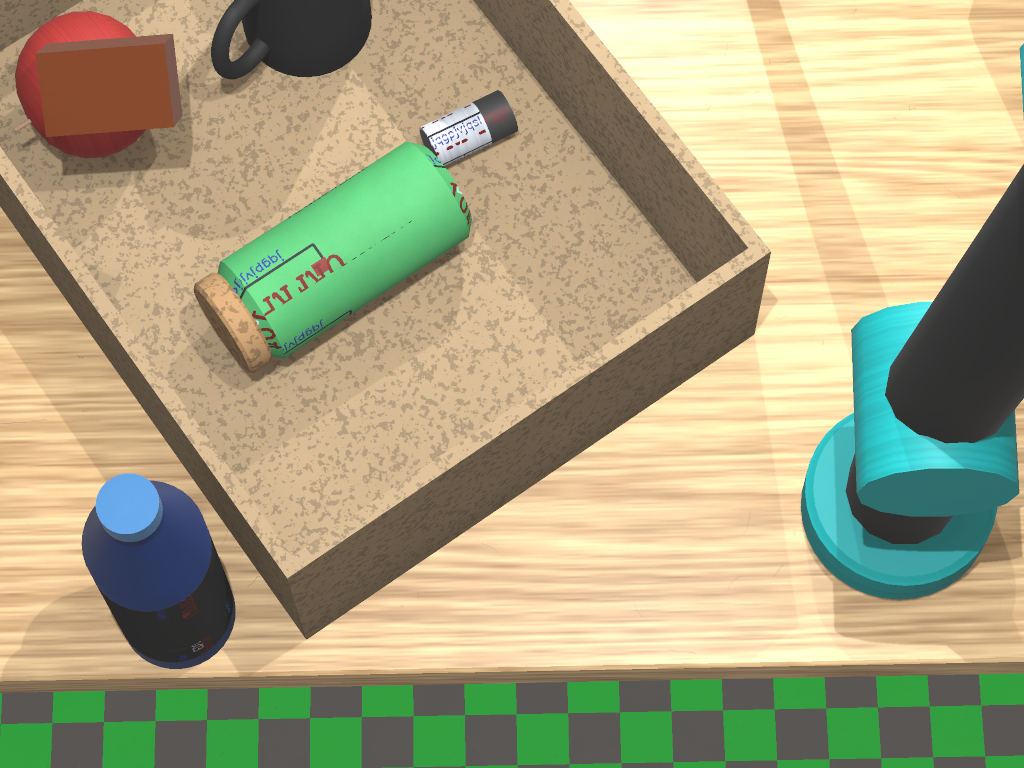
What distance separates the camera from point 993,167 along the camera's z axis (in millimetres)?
1586

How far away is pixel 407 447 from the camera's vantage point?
153.0cm

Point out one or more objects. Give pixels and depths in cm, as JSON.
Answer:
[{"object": "mug", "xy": [292, 35], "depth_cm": 155.7}, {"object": "jar", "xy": [334, 256], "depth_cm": 150.2}]

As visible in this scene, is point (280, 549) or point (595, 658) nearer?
point (280, 549)

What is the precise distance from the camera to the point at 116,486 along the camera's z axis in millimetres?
1320

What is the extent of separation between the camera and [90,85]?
58.47 inches

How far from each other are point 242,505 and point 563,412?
0.175m

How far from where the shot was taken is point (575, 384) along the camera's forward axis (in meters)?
1.418

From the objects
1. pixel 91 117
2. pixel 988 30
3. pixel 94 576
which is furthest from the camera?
pixel 988 30

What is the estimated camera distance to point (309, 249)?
1.501 metres

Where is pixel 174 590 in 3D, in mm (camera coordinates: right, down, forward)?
(-164, 101, 1364)

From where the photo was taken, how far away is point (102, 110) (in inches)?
58.61

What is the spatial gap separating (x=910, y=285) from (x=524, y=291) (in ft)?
0.707

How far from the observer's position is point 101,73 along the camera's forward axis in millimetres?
1483

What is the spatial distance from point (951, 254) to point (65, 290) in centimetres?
49.2

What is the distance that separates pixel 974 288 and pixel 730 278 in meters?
0.263

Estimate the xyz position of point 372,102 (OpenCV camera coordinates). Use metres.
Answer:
(-0.080, -0.161, 1.600)
